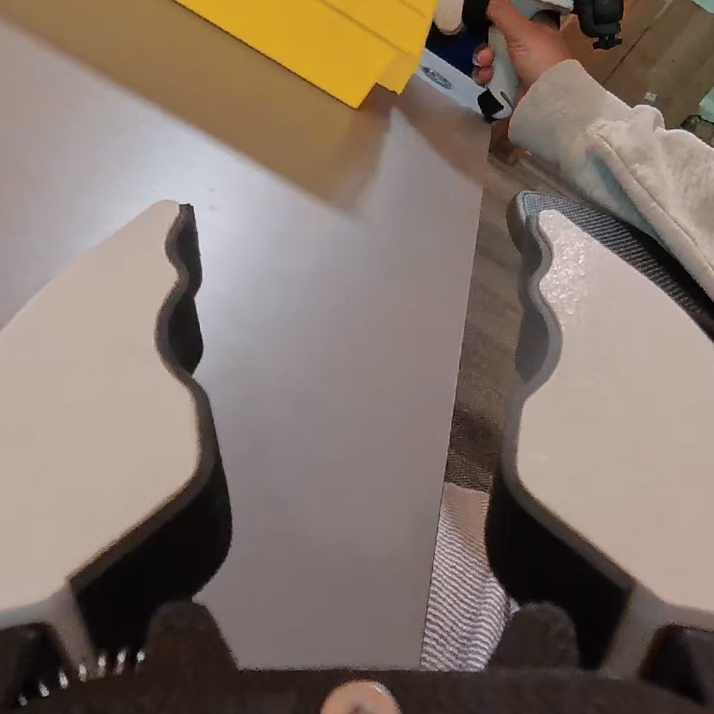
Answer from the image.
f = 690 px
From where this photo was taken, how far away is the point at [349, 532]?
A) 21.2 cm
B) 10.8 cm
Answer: A)
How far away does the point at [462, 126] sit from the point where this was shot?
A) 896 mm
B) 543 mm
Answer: B)
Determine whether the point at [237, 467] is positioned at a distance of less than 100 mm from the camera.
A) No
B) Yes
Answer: A)
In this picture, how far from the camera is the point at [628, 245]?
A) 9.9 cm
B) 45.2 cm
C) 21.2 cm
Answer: B)
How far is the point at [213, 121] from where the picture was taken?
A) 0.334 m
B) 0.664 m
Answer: A)
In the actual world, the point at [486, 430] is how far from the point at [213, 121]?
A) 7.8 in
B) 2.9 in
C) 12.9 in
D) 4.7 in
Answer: A)
